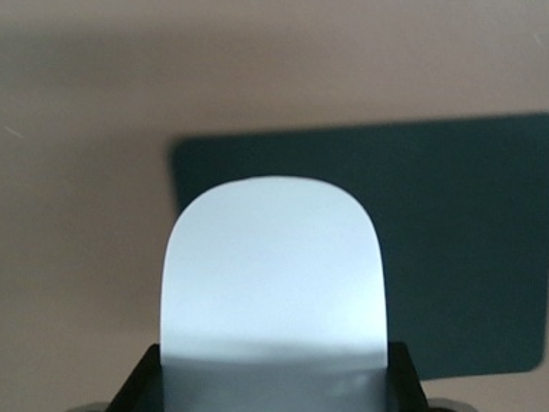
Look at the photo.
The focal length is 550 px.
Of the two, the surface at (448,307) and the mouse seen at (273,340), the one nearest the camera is the mouse seen at (273,340).
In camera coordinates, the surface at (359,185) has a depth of 29.0 cm.
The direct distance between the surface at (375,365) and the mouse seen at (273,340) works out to 2.7 cm.
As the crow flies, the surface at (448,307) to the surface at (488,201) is 6.8 cm.
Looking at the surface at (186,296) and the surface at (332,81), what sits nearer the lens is the surface at (186,296).
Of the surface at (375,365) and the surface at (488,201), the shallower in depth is the surface at (375,365).
